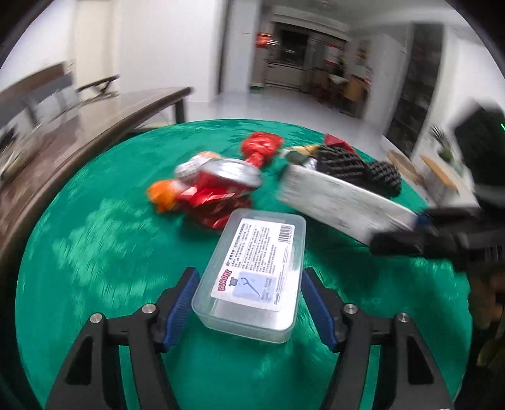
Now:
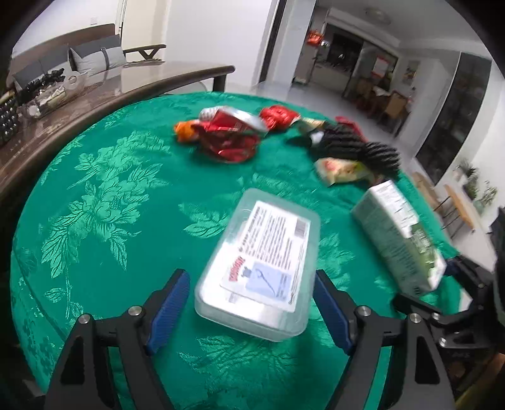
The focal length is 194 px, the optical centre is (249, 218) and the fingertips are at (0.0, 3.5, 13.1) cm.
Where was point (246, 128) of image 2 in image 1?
[243, 191]
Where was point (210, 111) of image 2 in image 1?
[190, 168]
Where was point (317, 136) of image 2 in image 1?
[311, 163]
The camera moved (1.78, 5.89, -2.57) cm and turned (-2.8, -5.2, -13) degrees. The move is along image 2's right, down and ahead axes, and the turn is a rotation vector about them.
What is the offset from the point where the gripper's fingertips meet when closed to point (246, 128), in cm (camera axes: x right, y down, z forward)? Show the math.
Same point in image 1: (243, 191)
Lens distortion: too large to triangulate
Estimated depth: about 17.9 cm
Right of the camera: about -0.3 cm
Down from the camera: about -9.0 cm
From the fingertips = (right, down, depth) - fingertips = (-0.3, -9.0, 17.9) - (0.0, 3.5, 13.1) = (-0.3, -12.5, 4.8) cm
Between the fingers? no
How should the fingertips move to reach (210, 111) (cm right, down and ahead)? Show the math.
Same point in image 1: (190, 168)
Lens distortion: too large to triangulate
Estimated depth: about 19.8 cm
Right of the camera: about -4.4 cm
Down from the camera: about -12.4 cm
From the fingertips = (right, down, depth) - fingertips = (-4.4, -12.4, 19.8) - (0.0, 3.5, 13.1) = (-4.4, -15.9, 6.7) cm
Between the fingers? no
